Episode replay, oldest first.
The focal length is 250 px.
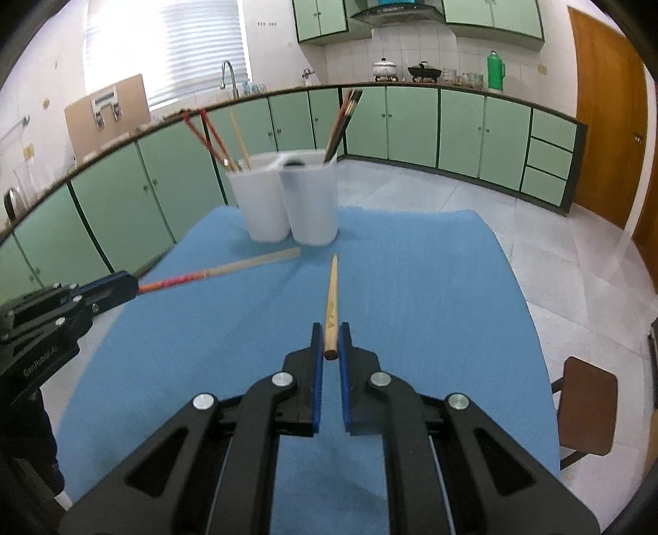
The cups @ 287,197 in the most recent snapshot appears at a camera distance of 0.319m.
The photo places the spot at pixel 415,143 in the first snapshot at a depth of 1.854m.
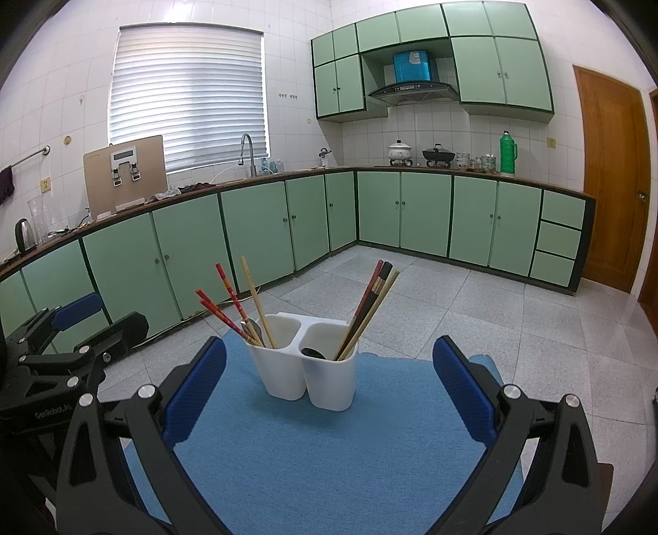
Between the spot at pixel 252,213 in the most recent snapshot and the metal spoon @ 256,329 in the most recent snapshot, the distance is 1.357m.
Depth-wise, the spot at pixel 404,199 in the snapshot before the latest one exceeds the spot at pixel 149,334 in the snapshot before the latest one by 1.299m.
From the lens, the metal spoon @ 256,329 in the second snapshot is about 0.338m away.
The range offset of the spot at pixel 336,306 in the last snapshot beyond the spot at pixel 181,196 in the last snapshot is 0.359m.
